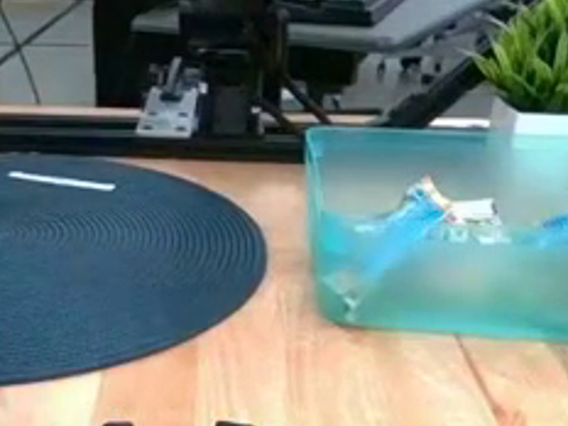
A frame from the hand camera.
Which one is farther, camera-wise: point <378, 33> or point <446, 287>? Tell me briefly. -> Point <378, 33>, I'd say.
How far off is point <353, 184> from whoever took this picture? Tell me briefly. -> I'd estimate 619 millimeters.
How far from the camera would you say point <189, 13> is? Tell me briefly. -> The camera is 699 millimeters from point <189, 13>.
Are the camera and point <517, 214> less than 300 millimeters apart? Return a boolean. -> False
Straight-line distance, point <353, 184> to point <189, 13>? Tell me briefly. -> 215 millimeters
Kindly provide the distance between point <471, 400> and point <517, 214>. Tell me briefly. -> The distance is about 249 millimeters.
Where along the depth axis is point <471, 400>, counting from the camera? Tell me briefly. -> 409 millimeters.
